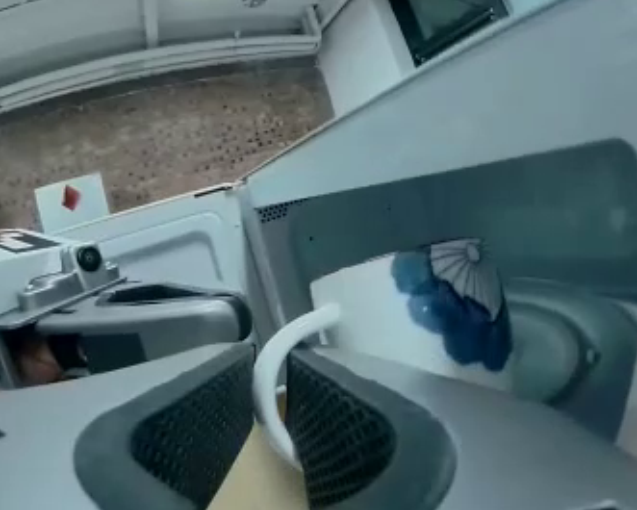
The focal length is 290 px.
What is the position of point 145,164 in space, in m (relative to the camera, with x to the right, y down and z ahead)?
(-1.651, -0.832, 2.390)

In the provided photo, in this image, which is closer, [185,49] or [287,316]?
[287,316]

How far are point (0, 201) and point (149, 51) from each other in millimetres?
2030

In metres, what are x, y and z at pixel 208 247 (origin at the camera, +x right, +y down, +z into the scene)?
(-0.111, -0.006, 0.284)

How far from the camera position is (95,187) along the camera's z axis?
1743mm

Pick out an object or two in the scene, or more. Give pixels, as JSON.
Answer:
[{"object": "white cup", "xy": [432, 303]}]

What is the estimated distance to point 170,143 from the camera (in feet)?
8.106

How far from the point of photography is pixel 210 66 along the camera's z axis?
8.307 feet

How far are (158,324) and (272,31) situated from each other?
3685mm

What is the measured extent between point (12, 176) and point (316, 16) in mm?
3624

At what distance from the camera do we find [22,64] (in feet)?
4.924

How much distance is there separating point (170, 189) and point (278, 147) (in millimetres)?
1233

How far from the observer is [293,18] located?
2.647 metres

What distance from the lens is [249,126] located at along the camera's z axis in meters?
2.812

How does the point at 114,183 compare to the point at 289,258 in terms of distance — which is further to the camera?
the point at 114,183

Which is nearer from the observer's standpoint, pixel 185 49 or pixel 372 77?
pixel 185 49

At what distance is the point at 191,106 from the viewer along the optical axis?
2.510m

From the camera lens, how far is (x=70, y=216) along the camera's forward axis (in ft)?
5.457
